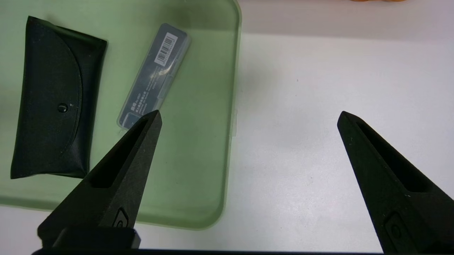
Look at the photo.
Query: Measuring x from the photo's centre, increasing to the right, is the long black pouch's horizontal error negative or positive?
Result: negative
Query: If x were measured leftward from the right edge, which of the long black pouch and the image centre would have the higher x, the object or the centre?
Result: the object
